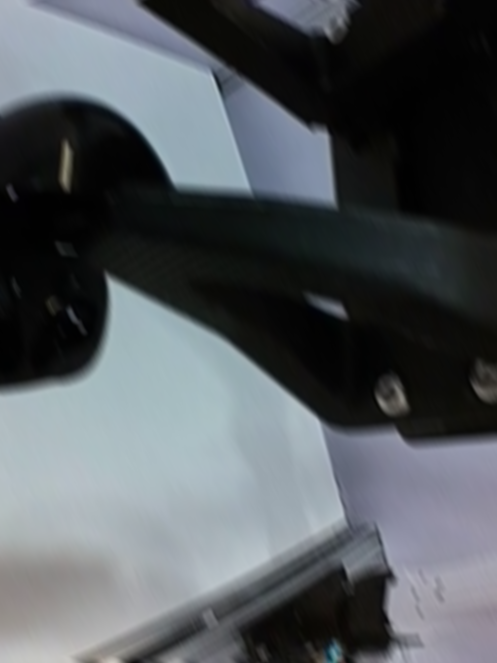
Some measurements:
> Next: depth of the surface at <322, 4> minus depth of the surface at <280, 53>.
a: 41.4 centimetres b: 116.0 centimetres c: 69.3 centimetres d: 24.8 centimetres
c: 69.3 centimetres
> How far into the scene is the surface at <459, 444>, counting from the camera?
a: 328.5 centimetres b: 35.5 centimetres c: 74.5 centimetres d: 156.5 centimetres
c: 74.5 centimetres
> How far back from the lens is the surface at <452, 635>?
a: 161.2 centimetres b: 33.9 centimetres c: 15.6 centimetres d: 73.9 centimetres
d: 73.9 centimetres
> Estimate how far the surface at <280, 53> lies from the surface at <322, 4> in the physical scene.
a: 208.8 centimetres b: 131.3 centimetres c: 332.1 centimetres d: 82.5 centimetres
d: 82.5 centimetres
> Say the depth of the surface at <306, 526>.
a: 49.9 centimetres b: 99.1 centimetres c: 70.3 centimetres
c: 70.3 centimetres
